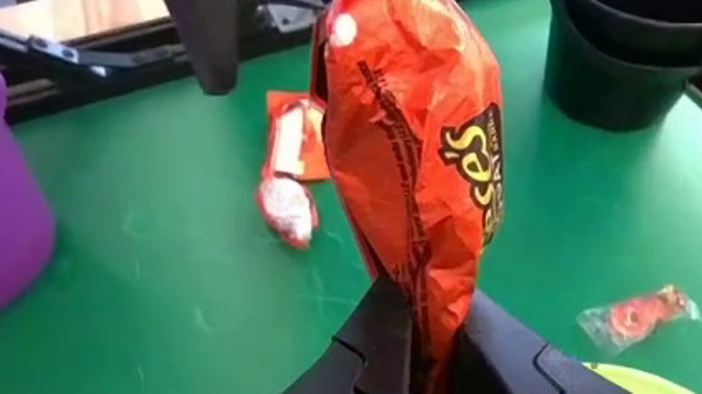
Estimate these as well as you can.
* **closest between the surface at (273, 5) and the surface at (395, 77):** surface at (395, 77)
* **closest to lens, the surface at (310, 178) or the surface at (488, 68):** surface at (488, 68)
* **spatial distance the surface at (273, 5) to the surface at (488, 68) (centimeters):** 47.1
* **distance from camera to the surface at (538, 391) (centimeters):** 6.0
